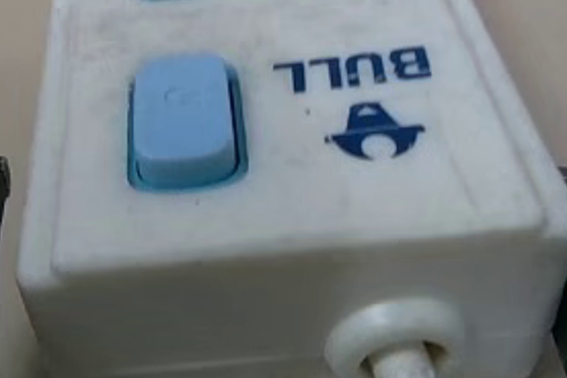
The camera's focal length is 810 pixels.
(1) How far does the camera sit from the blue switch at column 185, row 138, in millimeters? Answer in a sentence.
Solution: The z-distance from the camera to the blue switch at column 185, row 138 is 83 millimeters.
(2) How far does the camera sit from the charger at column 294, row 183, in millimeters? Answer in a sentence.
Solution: The z-distance from the camera to the charger at column 294, row 183 is 82 millimeters.
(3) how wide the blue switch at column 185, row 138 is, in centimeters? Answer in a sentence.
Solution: To grasp the blue switch at column 185, row 138, the gripper must open about 1 centimeter.
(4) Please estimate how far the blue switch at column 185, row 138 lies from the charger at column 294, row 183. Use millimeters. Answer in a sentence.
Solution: The vector from the blue switch at column 185, row 138 to the charger at column 294, row 183 has a length of 12 millimeters.
